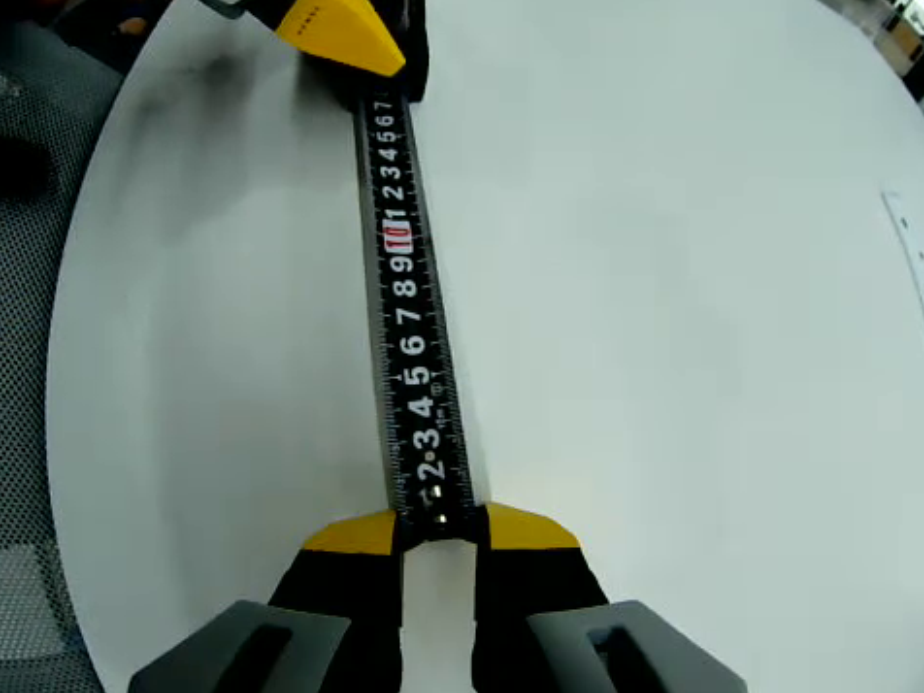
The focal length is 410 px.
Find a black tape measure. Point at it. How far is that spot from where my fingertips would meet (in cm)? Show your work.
Where the fingertips would meet: pixel (454, 491), depth: about 12.5 cm
Black tape measure: pixel (426, 449), depth: about 11.1 cm
Ahead = object depth - fingertip depth = 11.1 - 12.5 = -1.4 cm
Right of the fingertips: about -0.9 cm
Down from the fingertips: about -2.1 cm
Total distance = sqrt(ahead^2 + right^2 + down^2) = sqrt((-1.4)^2 + (-0.9)^2 + (-2.1)^2) = 2.7 cm
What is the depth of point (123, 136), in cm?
17.9
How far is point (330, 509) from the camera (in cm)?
12.6
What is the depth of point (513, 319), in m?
0.15
